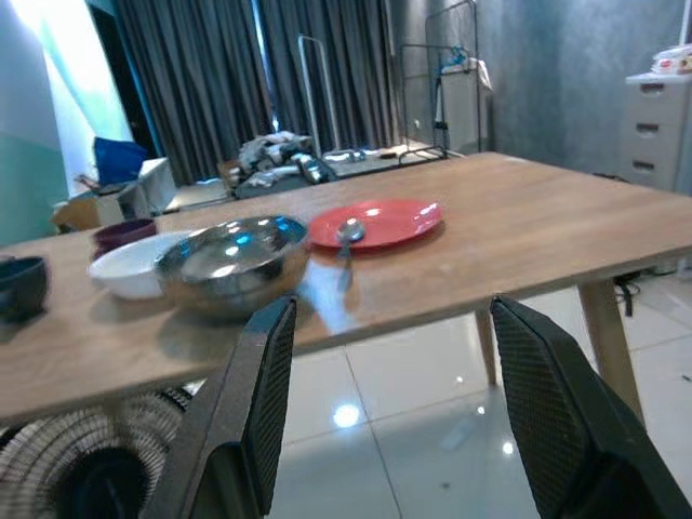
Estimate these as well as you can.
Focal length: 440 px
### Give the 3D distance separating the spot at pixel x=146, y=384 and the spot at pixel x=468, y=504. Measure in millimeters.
850 mm

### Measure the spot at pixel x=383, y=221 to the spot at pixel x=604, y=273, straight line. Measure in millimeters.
318 mm

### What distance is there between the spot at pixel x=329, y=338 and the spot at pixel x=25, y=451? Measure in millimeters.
471 mm

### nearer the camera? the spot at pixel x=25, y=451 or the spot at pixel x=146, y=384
The spot at pixel x=146, y=384

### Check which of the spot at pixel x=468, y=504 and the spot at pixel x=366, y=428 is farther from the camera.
The spot at pixel x=366, y=428

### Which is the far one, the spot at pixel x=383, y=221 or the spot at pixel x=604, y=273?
The spot at pixel x=383, y=221

